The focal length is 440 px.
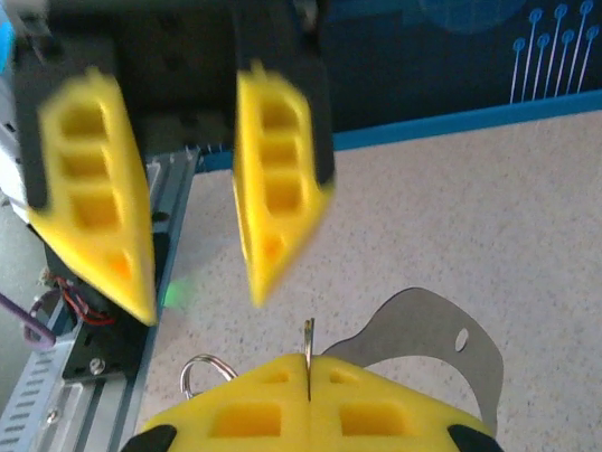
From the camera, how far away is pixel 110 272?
0.358 feet

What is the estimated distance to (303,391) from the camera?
0.074 m

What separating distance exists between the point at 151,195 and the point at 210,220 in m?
0.126

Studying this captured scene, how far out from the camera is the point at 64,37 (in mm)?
120

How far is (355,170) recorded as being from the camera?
0.616 metres

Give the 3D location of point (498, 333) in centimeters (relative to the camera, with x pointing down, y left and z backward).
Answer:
(9.5, -17.3, -38.4)

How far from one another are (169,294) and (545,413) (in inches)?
14.48

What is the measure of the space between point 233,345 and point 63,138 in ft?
1.098

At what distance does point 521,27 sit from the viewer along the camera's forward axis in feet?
2.095

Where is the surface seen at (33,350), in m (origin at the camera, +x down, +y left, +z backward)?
(0.128, 0.274, -0.449)

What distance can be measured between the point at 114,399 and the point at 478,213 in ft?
1.399

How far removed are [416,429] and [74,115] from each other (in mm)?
109

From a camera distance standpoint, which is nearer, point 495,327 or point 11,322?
point 495,327

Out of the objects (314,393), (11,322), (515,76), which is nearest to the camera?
(314,393)

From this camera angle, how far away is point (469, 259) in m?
0.456

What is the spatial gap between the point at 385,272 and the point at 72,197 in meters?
0.383

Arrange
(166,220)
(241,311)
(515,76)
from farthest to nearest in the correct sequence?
1. (515,76)
2. (166,220)
3. (241,311)

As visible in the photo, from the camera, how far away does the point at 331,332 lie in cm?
41.3

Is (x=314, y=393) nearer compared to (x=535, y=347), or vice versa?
(x=314, y=393)

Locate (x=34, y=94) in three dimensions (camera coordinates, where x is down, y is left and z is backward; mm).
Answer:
(-34, 69, -111)

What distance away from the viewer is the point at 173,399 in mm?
382

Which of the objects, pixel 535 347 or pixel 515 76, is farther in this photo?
pixel 515 76

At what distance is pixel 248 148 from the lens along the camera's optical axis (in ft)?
0.396
